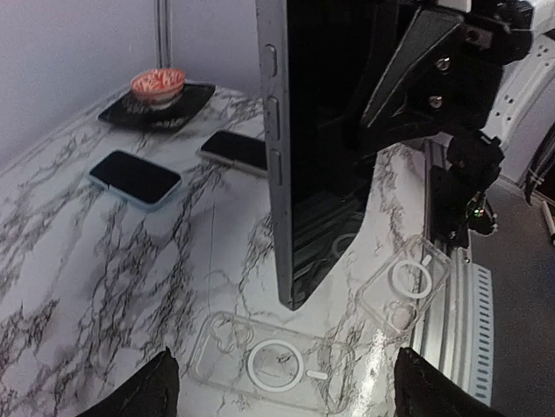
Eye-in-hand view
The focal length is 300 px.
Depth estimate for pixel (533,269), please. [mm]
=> I'd estimate 381 mm.
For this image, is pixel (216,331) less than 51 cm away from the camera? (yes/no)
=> yes
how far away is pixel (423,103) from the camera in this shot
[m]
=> Approximately 0.127 m.
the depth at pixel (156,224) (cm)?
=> Roughly 36.3 cm from the viewpoint.
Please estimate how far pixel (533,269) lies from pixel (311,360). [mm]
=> 438 mm
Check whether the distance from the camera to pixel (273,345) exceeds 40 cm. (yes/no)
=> no
